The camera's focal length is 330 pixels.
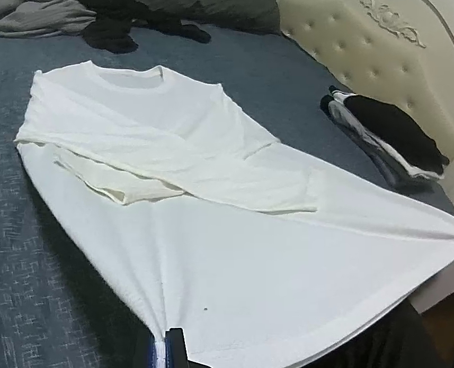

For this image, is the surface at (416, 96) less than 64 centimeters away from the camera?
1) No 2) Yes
1

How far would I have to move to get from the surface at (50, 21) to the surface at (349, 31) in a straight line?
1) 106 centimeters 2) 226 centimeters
1

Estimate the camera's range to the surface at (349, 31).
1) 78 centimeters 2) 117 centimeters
2

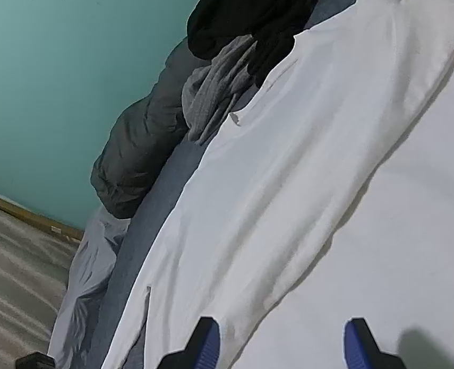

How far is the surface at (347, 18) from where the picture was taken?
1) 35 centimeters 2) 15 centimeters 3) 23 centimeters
1

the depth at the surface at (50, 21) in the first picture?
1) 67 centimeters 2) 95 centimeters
1

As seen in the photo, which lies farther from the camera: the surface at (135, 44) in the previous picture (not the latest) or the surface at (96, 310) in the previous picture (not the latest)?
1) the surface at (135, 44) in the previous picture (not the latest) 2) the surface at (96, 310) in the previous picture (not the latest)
1

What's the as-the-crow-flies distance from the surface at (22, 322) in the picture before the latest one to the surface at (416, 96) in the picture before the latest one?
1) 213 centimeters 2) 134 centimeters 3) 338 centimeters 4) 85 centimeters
2

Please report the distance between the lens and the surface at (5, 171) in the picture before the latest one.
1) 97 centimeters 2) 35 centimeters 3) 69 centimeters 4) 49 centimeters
2

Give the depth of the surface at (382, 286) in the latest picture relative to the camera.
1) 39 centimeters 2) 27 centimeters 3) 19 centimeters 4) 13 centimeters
4

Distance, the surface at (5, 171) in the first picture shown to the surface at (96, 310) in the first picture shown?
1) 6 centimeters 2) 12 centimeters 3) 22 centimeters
3

